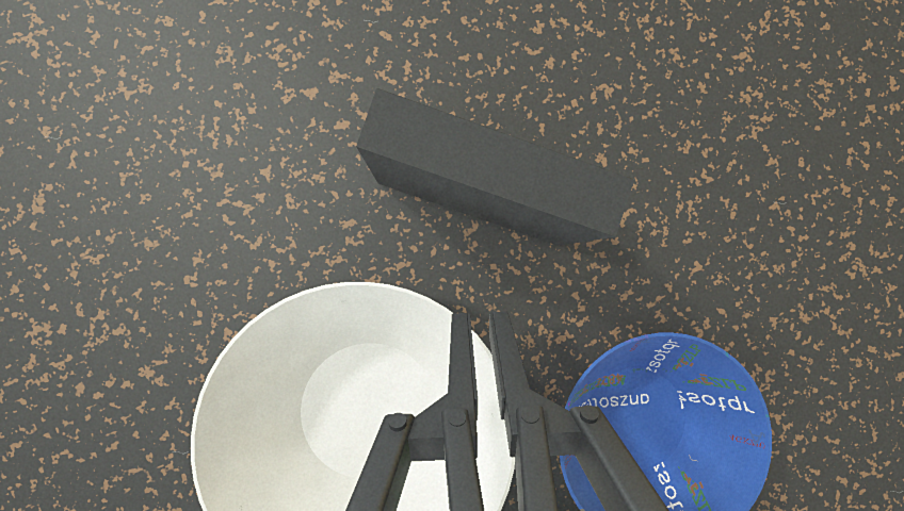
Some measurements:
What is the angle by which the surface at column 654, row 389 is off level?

0°

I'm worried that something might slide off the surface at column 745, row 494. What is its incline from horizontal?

65°

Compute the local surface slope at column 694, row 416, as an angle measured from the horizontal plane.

50°

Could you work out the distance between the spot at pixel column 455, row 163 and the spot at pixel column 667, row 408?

16.7 centimeters

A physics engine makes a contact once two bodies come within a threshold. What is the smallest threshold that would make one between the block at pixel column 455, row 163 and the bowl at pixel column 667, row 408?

4.7 centimeters

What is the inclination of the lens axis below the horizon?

87°

